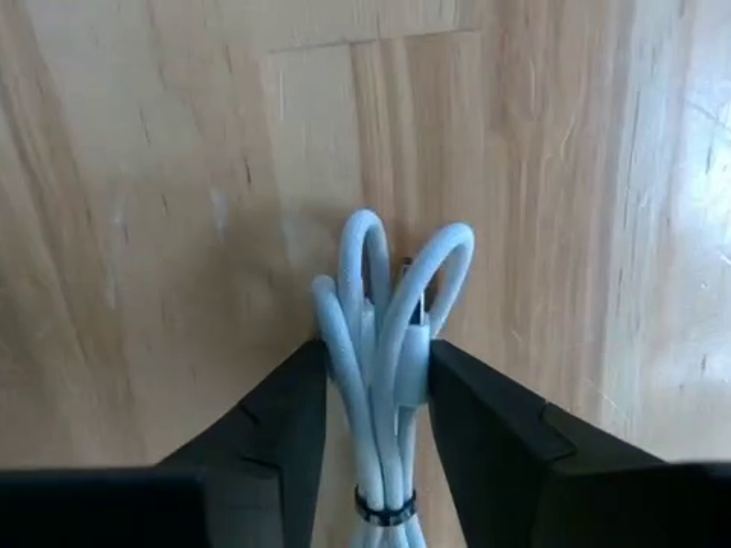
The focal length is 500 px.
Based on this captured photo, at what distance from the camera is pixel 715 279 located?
0.134m

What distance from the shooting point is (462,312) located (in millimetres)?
117

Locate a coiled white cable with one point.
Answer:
[375, 305]

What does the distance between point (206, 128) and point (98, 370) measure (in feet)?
0.178

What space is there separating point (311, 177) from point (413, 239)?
26mm

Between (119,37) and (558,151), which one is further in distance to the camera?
(558,151)

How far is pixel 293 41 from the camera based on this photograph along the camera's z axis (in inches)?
3.56

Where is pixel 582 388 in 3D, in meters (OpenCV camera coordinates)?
(0.057, 0.030, 0.134)

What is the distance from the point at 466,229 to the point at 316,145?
36mm

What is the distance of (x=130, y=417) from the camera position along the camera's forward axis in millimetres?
103

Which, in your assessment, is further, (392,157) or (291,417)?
(392,157)

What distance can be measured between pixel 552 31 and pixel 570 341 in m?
0.073

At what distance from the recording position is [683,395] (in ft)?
0.475

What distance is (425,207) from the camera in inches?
4.21

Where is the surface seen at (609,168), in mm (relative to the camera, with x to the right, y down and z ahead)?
(55, -24, 116)

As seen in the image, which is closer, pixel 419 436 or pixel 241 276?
pixel 241 276

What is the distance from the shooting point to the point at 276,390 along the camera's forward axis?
0.079 meters

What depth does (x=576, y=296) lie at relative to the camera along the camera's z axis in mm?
124
